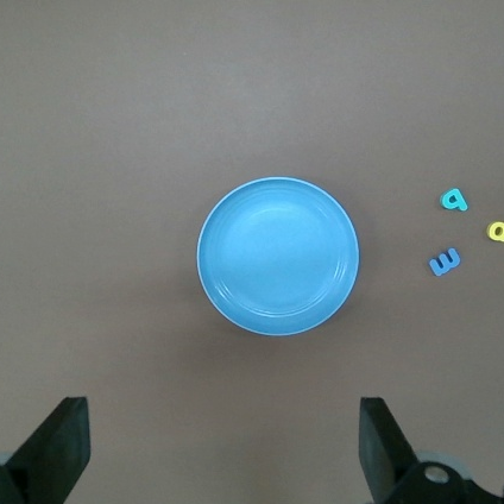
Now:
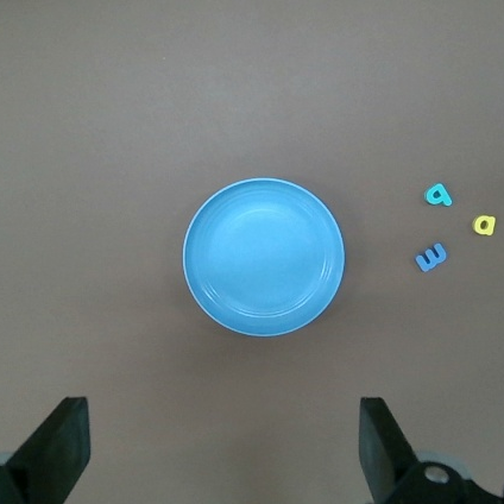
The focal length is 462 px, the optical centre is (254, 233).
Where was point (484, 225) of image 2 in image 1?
[498, 231]
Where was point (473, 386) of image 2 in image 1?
[482, 392]
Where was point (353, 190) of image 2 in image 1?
[369, 192]
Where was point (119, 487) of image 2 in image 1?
[124, 482]
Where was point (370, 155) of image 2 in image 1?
[387, 157]
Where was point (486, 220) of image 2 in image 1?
[501, 226]
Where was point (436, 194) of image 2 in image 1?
[452, 199]
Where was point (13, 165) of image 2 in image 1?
[29, 156]
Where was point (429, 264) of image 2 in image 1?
[442, 268]
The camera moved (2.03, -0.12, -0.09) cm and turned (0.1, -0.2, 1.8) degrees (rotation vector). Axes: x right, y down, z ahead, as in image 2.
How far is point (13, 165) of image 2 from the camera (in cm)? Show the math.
Match in image 1: (29, 156)
Lens distortion: small
Corrected for the turn = (29, 156) rotated by (-0.1, 0.2, -1.8) degrees = (29, 164)
Shift in x = 29 − 13 = 16 px
Pixels from centre = 29 − 254 = -225 px
Depth = (focal length × move right − pixels from centre × move ahead) / shift = (462 × 2.03 − (-225) × (-0.09)) / 16 = (937.86 − 20.25) / 16 = 917.61 / 16 = 57.4 cm
